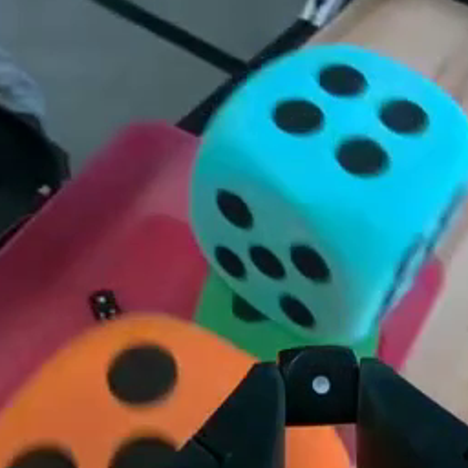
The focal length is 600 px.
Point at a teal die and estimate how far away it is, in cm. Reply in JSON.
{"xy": [339, 159], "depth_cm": 18.7}
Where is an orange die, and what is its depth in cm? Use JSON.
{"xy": [79, 443], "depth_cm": 13.5}
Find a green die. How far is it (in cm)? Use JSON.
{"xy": [229, 317], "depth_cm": 24.7}
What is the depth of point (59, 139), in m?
1.493
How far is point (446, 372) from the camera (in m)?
0.330
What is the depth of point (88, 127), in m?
1.525
